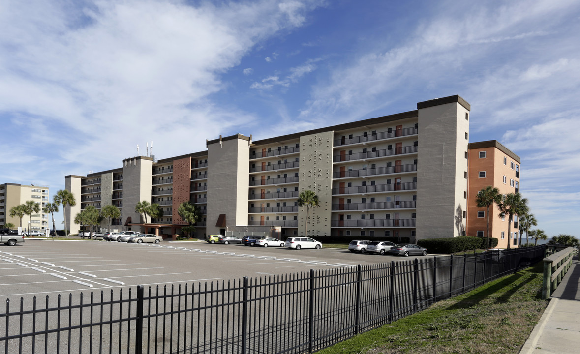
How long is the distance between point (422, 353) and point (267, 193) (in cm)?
6201

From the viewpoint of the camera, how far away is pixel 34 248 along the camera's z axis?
123 ft

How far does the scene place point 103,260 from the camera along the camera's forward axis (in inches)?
1024

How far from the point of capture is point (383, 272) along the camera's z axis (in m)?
9.90

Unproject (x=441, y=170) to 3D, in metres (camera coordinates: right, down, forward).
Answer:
(17.90, -0.73, 47.44)

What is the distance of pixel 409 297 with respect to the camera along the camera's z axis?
11.3 m

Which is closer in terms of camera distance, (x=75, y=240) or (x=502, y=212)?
(x=502, y=212)

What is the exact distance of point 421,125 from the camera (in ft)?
163

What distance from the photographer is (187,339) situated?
8492 mm

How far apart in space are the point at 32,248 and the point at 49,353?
36970mm

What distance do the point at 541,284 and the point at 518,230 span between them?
53.2 m

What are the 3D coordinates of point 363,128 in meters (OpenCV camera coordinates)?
(10.67, -7.08, 57.88)

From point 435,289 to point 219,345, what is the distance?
25.4 ft

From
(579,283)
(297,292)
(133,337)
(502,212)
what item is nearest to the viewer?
(297,292)

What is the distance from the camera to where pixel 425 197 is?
160 ft

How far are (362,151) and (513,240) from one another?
2576 cm

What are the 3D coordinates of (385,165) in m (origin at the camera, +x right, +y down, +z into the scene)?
(13.28, -1.54, 55.72)

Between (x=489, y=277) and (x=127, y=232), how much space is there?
6275cm

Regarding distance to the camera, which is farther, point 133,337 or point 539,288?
point 539,288

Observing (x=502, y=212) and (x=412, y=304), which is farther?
(x=502, y=212)

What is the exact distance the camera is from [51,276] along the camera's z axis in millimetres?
17828

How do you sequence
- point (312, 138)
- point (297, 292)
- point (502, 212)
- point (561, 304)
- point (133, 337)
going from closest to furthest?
point (297, 292) < point (133, 337) < point (561, 304) < point (502, 212) < point (312, 138)

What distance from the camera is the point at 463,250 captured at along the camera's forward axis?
4441 centimetres
